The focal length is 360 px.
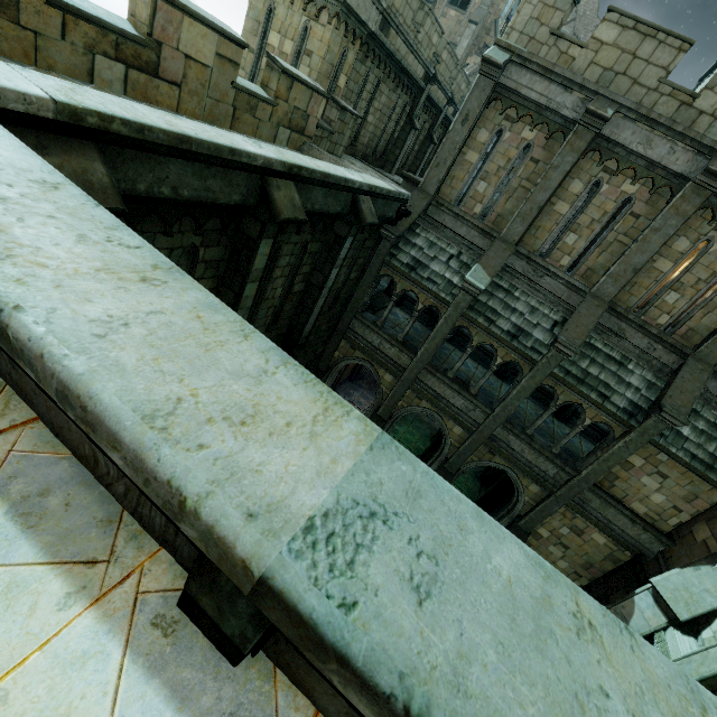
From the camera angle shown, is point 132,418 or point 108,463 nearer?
point 132,418

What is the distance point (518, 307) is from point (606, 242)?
2969 millimetres

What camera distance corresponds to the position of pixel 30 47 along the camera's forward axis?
548cm

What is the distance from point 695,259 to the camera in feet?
32.1

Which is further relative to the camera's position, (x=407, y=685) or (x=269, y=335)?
(x=269, y=335)

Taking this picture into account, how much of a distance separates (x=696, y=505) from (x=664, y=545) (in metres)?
1.62

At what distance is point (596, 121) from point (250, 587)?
41.8ft

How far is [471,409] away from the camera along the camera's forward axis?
12672 mm

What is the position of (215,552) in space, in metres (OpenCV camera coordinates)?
(-0.41, 0.56, 1.03)

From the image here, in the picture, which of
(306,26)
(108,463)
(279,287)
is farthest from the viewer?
(306,26)

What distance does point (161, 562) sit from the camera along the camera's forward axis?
54.3 inches

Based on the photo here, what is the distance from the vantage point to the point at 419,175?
78.4 feet

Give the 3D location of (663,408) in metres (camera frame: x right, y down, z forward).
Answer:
(8.19, 1.34, 9.62)

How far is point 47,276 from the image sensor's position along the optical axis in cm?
143

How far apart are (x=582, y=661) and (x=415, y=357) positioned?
461 inches

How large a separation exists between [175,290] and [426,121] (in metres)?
22.9

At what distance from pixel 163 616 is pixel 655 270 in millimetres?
13294

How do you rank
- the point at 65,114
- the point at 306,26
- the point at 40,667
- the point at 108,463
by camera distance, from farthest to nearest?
the point at 306,26 → the point at 65,114 → the point at 108,463 → the point at 40,667

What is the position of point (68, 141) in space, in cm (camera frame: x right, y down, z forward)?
(-270, -202, 334)

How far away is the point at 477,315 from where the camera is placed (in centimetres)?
1152

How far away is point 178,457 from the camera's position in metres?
1.09

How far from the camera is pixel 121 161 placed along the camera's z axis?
3947 millimetres

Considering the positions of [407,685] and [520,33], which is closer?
[407,685]
